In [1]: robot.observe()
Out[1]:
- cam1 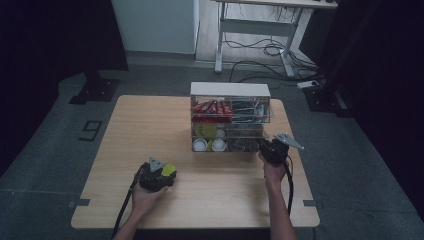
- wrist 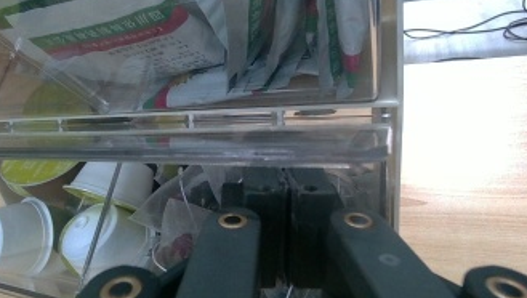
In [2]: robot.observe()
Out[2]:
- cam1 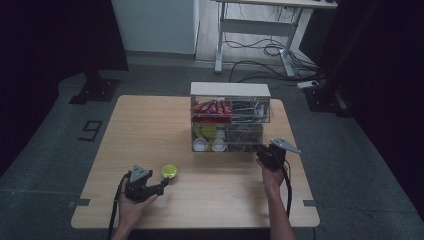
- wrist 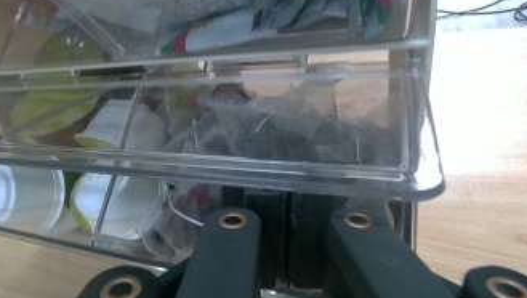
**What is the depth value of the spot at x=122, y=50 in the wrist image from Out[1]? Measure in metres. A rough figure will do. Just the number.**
0.12

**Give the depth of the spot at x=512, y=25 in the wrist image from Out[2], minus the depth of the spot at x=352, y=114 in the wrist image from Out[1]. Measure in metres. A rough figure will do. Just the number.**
1.50

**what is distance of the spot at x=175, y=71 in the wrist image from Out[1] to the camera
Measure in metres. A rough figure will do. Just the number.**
0.15

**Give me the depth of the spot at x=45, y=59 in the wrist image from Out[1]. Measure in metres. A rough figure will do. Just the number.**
0.13

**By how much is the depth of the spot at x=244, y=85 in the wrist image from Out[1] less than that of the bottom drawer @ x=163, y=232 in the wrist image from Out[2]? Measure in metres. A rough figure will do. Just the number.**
0.03

